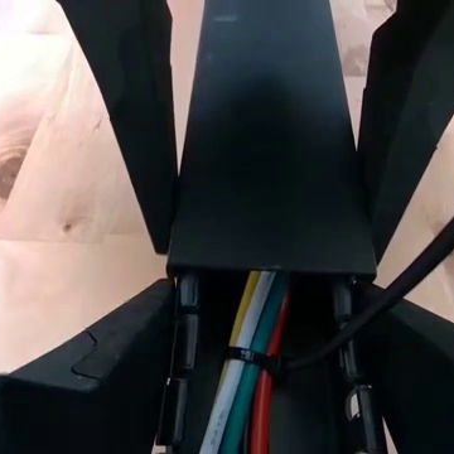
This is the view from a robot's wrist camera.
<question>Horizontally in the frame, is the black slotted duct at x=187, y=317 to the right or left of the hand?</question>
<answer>Left.</answer>
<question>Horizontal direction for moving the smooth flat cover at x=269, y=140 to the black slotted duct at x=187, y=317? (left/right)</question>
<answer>Left.</answer>
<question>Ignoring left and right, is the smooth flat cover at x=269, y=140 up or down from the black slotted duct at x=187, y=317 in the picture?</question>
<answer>Up.</answer>
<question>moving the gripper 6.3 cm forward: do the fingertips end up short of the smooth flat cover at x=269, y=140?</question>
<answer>No.</answer>
